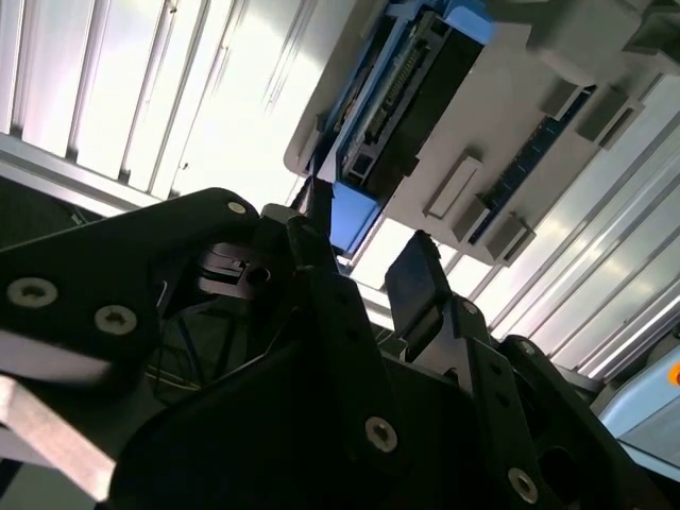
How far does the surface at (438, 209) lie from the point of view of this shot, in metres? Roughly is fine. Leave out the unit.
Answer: 0.33
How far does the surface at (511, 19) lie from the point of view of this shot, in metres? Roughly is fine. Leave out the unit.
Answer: 0.19
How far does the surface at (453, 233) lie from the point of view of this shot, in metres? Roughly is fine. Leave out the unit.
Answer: 0.35
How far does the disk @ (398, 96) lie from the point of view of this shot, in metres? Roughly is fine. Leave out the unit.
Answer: 0.15
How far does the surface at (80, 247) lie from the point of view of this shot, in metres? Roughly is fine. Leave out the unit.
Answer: 0.08
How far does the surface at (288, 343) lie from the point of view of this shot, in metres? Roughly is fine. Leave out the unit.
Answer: 0.09
